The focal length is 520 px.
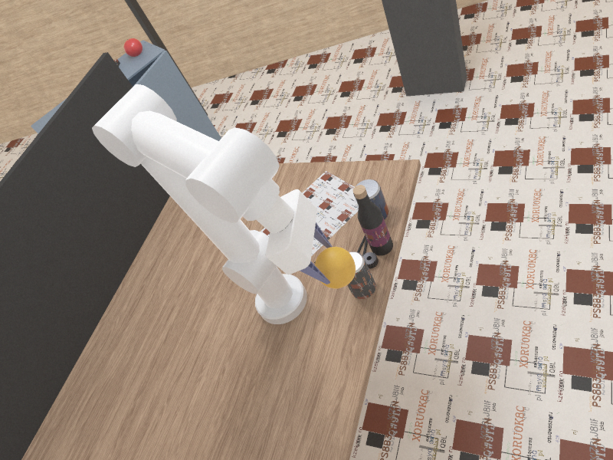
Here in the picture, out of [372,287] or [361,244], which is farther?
[361,244]

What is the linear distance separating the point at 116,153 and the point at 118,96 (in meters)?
0.722

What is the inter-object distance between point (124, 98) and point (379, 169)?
0.830 metres

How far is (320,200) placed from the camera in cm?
158.2

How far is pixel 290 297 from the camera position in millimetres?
1351

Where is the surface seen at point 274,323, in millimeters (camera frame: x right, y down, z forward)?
(-82, 241, 1351)

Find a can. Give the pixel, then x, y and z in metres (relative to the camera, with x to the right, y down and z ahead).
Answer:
[362,278], at (0.133, 0.116, 1.249)

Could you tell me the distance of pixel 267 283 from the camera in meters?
1.265

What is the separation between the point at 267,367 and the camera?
4.237ft

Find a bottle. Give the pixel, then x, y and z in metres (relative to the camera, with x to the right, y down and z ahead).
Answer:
[372, 223], at (0.162, -0.016, 1.279)

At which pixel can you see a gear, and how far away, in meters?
(371, 260), 1.355 meters

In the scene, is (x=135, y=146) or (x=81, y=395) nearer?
(x=135, y=146)

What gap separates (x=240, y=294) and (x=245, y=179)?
28.12 inches

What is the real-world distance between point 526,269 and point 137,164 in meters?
1.692

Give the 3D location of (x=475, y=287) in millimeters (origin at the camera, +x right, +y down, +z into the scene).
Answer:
(696, 235, 2155)

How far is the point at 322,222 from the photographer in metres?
1.524

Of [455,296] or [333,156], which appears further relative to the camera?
[333,156]

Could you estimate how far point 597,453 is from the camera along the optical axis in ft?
5.435

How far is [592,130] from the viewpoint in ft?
7.991

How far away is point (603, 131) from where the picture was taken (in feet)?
7.913
